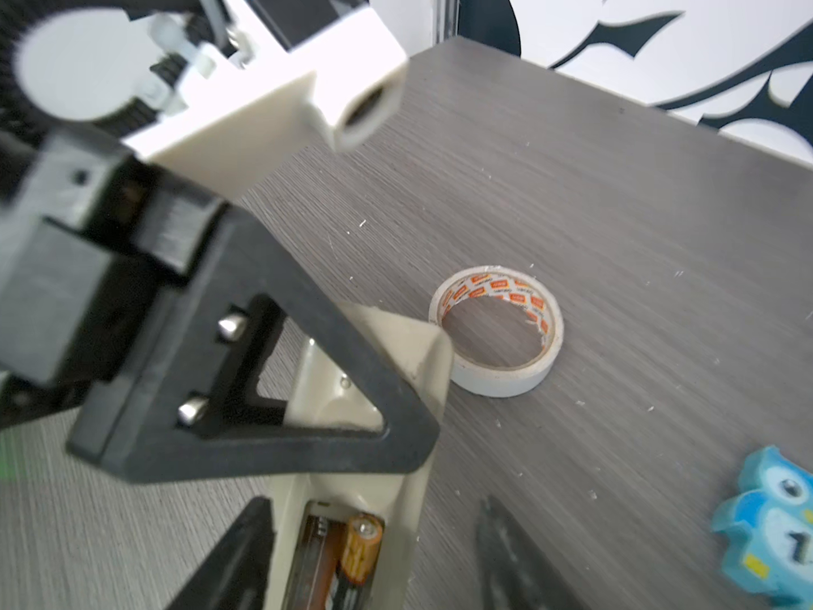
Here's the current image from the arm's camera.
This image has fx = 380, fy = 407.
In a re-render with exponential distance fog, which would show weaker contrast, the tape roll at x=497, y=282 or the battery at x=364, y=525?
the tape roll
From the camera's view, to catch the battery at x=364, y=525 before it topples sideways into the tape roll at x=497, y=282, put the support on its right or left side?
right
If a reach ended at the tape roll at x=497, y=282 instead of the battery at x=364, y=525, which way must the arm go to fix it, right or left?
left
